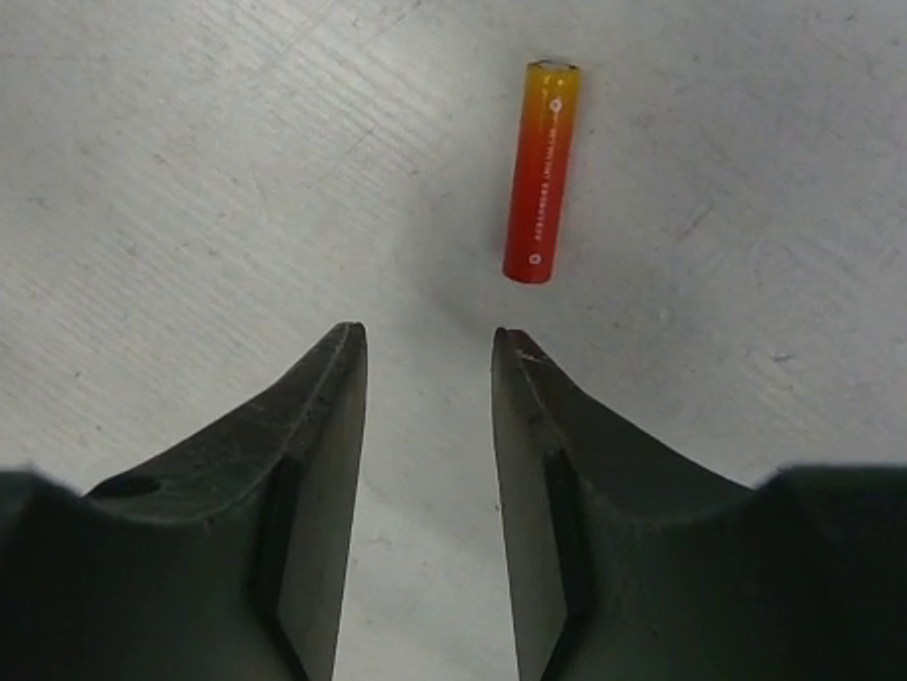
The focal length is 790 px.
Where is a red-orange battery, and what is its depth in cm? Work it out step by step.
Location: (550, 106)
Edge pixels: (527, 282), (555, 63)
Size in the image = sqrt((555 - 527)^2 + (282 - 63)^2) = 221 px
True size ≈ 4.3 cm
Depth = focal length * true size / size in the image = 790 * 4.3 / 221 = 15.4 cm
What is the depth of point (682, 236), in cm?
15.7
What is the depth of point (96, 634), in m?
0.04
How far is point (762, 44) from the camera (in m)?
0.14
